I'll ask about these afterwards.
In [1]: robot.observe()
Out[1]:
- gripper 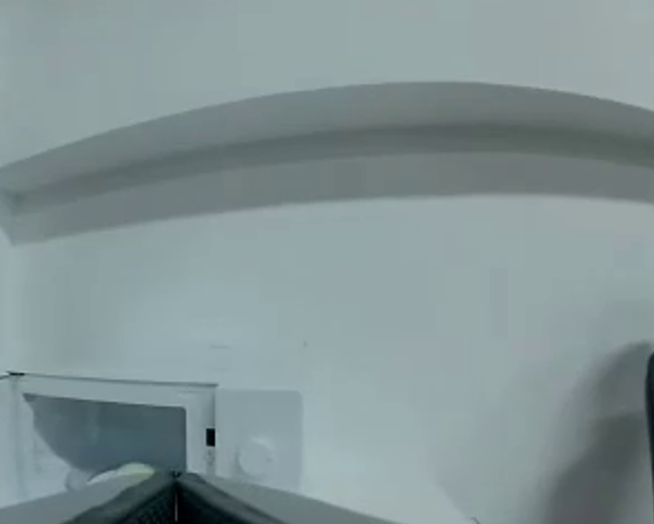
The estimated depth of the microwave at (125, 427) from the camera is 0.542m.
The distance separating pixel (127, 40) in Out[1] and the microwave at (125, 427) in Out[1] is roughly 0.823m.
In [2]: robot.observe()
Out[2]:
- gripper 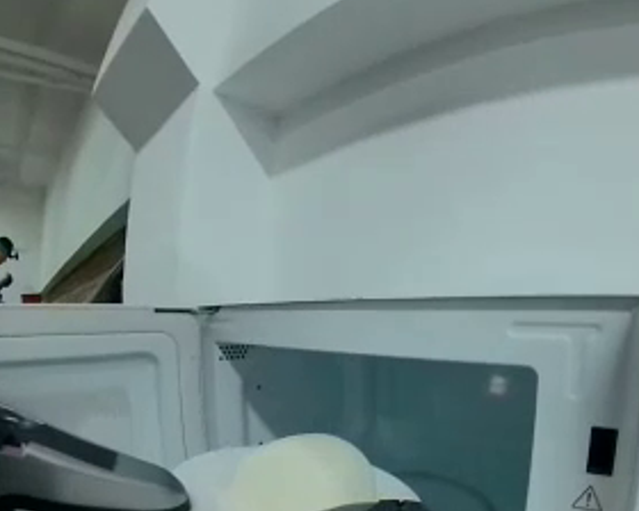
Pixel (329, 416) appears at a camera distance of 0.424m.
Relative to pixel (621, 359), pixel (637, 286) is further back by 0.180m.
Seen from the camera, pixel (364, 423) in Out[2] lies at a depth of 0.450m.
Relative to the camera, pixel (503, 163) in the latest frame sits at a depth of 0.418m.
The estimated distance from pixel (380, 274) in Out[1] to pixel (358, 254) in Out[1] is 0.056m.
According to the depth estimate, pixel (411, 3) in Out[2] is 0.458m from the camera.
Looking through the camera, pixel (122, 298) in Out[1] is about 0.619m away.
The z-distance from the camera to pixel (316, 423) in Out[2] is 0.407m.
